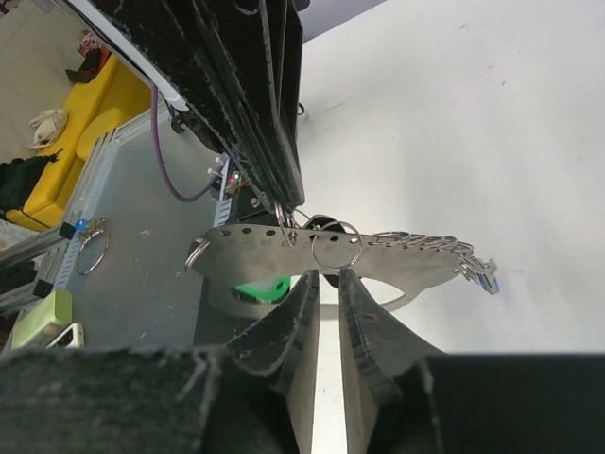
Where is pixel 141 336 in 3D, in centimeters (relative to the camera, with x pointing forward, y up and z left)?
(55.3, -14.5, 21.2)

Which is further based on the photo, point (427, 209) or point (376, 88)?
point (376, 88)

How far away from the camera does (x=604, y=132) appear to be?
34.6cm

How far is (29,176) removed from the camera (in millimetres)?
2318

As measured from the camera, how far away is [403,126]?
487 millimetres

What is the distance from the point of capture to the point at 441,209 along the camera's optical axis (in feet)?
1.309

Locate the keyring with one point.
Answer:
(198, 253)

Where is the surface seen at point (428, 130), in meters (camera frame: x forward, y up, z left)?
(0.462, 0.112, -0.146)

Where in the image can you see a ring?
(336, 248)

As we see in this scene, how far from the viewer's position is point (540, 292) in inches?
12.19

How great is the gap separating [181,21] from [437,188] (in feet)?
1.124

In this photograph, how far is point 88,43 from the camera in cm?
294.1

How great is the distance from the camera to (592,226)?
1.025 ft

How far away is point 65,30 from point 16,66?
1.749 ft

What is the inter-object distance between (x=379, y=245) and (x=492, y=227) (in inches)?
9.06

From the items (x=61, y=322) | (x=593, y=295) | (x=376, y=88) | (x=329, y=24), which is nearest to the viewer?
(x=593, y=295)

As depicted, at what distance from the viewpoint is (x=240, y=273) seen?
19.7 cm

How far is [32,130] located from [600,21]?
2.991 meters

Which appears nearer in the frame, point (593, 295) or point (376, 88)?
point (593, 295)
